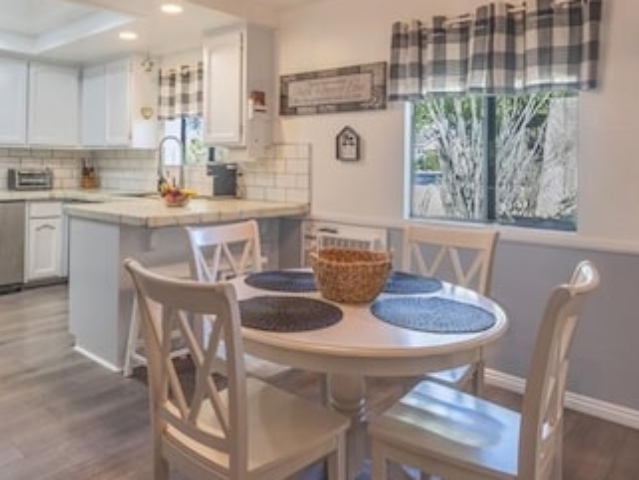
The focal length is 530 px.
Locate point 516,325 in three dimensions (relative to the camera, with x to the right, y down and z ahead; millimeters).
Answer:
(1039, 436, 3023)

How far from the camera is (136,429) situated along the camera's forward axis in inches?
95.6

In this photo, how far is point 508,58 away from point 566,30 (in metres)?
0.29

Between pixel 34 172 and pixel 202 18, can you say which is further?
pixel 34 172

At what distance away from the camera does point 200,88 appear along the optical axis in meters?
4.36

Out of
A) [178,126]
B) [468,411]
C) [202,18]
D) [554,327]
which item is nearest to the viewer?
[554,327]

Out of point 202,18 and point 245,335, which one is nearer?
point 245,335

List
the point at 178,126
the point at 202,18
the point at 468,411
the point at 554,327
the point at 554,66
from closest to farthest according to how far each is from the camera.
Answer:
the point at 554,327 → the point at 468,411 → the point at 554,66 → the point at 202,18 → the point at 178,126

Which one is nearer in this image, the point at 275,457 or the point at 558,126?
the point at 275,457

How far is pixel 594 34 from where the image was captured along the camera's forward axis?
256cm

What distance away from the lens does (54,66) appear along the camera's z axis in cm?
489

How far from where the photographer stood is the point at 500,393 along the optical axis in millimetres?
3004

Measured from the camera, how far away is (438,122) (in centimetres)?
332

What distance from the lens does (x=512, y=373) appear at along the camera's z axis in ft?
10.1

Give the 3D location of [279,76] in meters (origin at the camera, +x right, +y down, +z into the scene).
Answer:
(-0.31, -1.24, 3.89)

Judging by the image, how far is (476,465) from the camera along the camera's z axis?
1.48 meters

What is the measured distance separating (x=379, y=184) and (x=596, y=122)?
1.27 metres

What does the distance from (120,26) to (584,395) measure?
3678mm

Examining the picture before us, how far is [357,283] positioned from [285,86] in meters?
2.44

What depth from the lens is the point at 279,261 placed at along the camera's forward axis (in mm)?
3978

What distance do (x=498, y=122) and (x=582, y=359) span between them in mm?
1317

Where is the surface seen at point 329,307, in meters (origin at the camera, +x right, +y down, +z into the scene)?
(0.02, 0.21, 1.80)

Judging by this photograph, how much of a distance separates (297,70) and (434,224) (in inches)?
59.2
